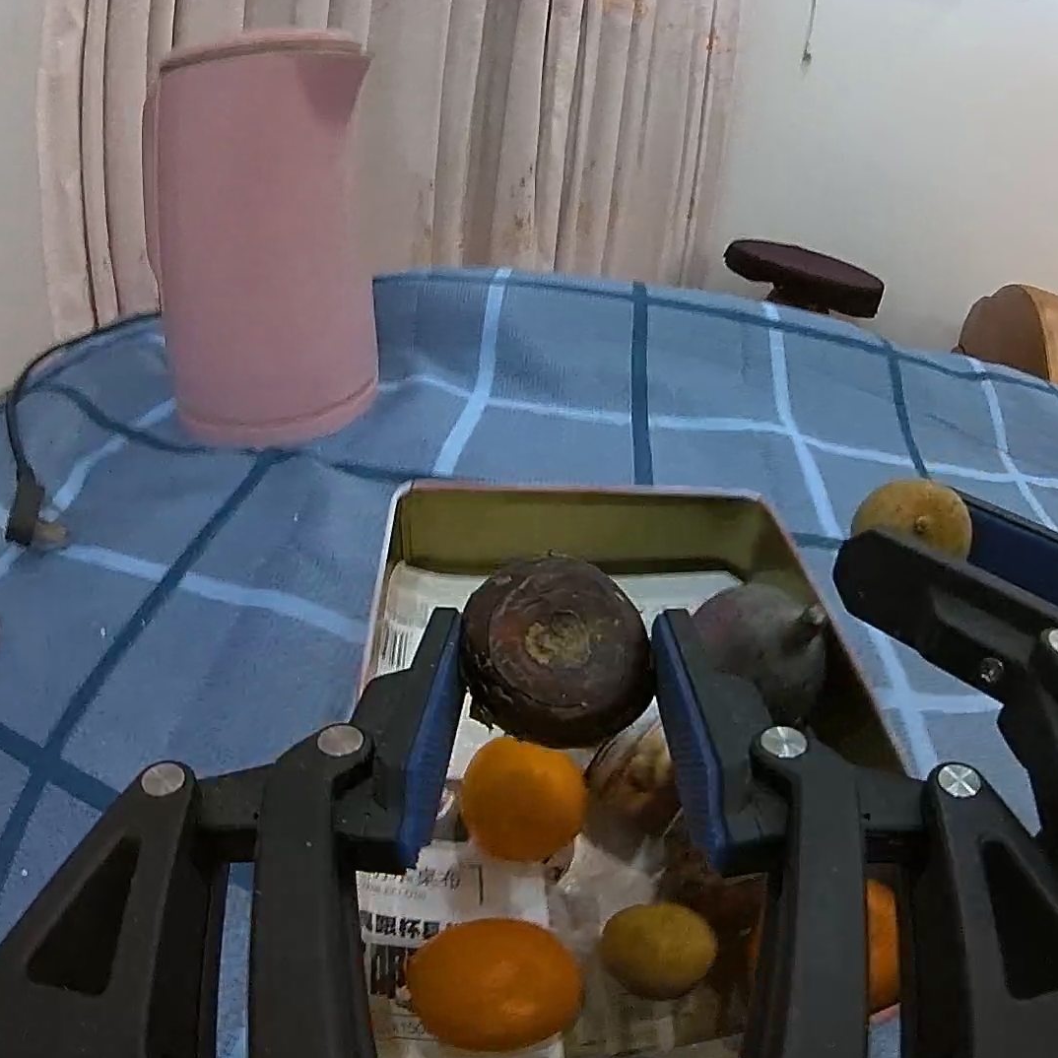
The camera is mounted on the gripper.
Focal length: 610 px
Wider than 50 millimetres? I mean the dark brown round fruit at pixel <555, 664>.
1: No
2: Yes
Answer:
1
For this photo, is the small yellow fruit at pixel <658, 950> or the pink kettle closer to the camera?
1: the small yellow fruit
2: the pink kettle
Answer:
1
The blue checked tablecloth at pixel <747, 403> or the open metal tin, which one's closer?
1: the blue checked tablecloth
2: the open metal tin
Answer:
2
